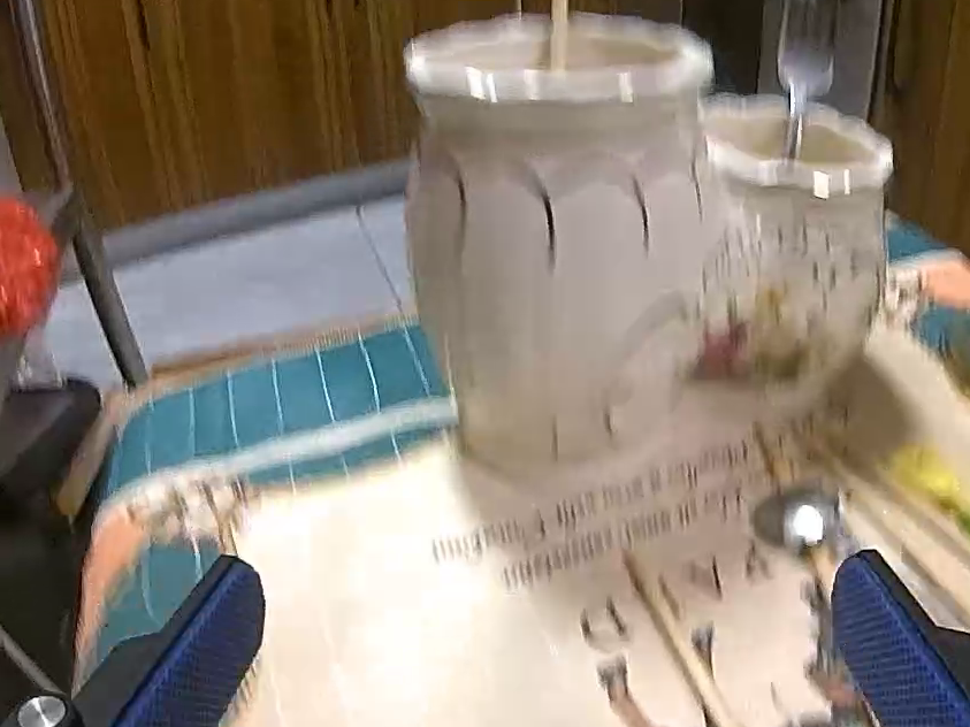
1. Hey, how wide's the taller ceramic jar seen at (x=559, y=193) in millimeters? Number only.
83
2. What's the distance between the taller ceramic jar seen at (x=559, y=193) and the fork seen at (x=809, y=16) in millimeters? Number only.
168
